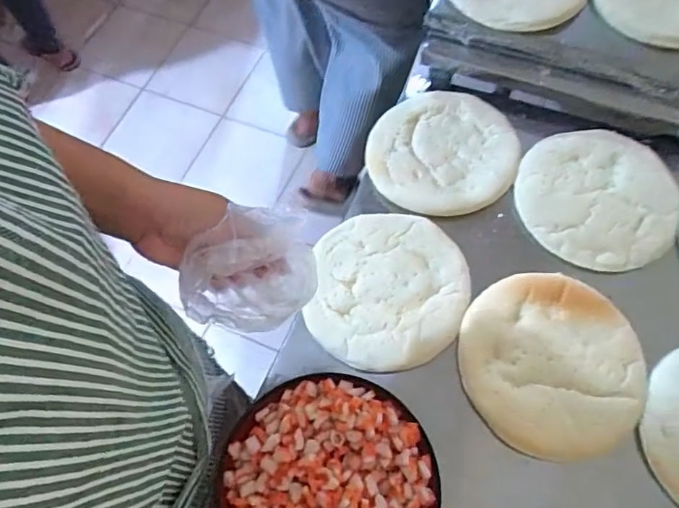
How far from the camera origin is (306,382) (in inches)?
22.80

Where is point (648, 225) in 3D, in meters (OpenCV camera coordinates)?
(0.379, -0.035, 0.651)

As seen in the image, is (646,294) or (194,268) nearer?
(194,268)

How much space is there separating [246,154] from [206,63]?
0.388m

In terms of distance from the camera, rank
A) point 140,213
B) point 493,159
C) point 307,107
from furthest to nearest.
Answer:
point 307,107 > point 493,159 > point 140,213

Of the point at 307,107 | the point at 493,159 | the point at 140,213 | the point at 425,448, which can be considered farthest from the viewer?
the point at 307,107

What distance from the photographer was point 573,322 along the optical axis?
602mm

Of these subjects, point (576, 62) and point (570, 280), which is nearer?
point (570, 280)

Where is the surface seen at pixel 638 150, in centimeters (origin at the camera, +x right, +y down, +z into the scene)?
(39.0, -13.5, 69.2)

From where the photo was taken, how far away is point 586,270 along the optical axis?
641mm

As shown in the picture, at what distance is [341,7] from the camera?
1.019m

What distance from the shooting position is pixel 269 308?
44.6 cm

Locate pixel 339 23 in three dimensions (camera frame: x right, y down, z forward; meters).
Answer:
(-0.001, -0.474, 1.088)

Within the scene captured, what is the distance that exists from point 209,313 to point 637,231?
52.4 cm

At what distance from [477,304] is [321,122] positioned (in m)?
0.920

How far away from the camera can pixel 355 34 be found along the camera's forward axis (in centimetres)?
110.1

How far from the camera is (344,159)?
1.471 m

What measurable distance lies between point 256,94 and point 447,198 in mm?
1156

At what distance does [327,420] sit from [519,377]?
0.705ft

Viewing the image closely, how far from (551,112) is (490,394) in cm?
42.5

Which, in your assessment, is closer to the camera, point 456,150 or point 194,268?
point 194,268

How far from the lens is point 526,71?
0.736 m

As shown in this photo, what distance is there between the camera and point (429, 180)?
0.693 metres
